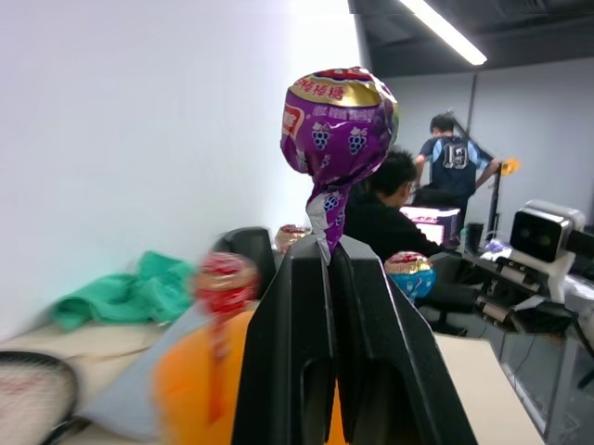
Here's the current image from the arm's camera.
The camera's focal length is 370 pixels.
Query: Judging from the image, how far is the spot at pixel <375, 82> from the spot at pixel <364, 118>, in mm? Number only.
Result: 13
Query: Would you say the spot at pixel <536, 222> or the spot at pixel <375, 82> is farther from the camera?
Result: spot at pixel <536, 222>
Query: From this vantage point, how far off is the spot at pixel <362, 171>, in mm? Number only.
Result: 84
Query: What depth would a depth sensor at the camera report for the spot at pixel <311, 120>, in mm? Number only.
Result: 83
